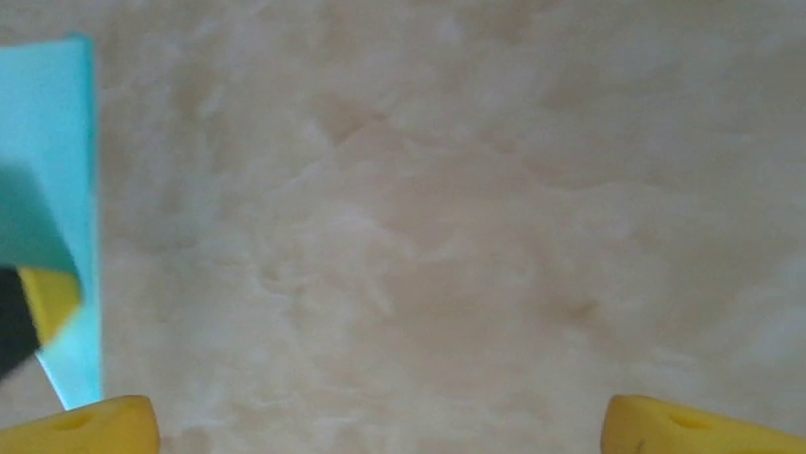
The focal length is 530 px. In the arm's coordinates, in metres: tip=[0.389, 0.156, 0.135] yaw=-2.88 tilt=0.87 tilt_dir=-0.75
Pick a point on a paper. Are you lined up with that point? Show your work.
Paper: pixel (22, 101)
Going straight down, the gripper lands at: (555, 389)
Offset right in the picture ≈ -0.191 m
Offset up in the picture ≈ 0.122 m
Picture right, in the arm's axes = (cos(yaw), sin(yaw)) = (cos(-2.88), sin(-2.88)) = (-0.966, -0.259)
Picture up, in the arm's axes = (-sin(yaw), cos(yaw)) = (0.259, -0.966)
Move = offset right × picture right + offset up × picture up = -0.191 × (-0.966, -0.259) + 0.122 × (0.259, -0.966) = (0.216, -0.068) m
Goal = tip + move = (0.389, 0.156) + (0.216, -0.068) = (0.605, 0.088) m
Length of the move = √(0.216² + (-0.068)²) = 0.226 m
Lined up (within 0.02 m)? 0.226 ≥ 0.02, so no
